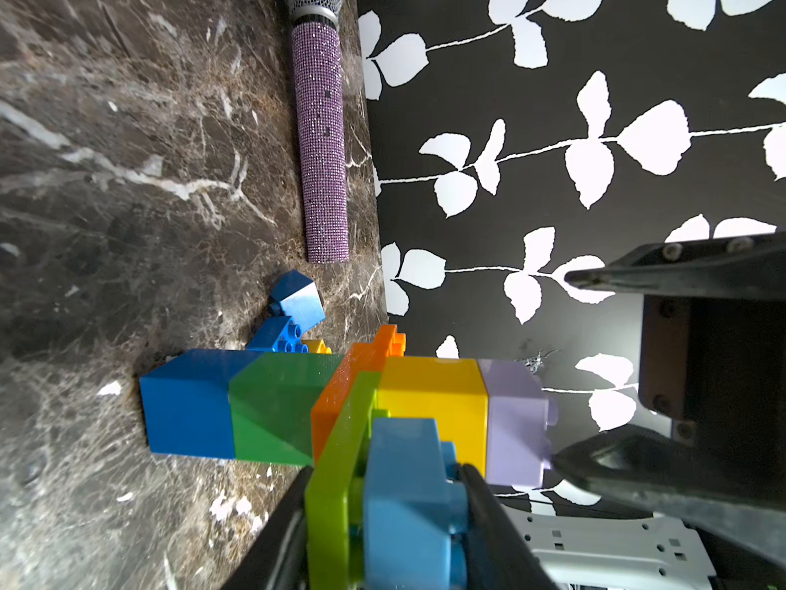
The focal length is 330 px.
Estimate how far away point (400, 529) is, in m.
0.070
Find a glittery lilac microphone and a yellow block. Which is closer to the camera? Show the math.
Glittery lilac microphone: at (315, 44), depth ≈ 27.2 cm
Yellow block: at (428, 388), depth ≈ 11.6 cm
Comparison: 11.6 < 27.2
Closer: yellow block
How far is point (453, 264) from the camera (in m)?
0.659
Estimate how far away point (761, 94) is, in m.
0.513
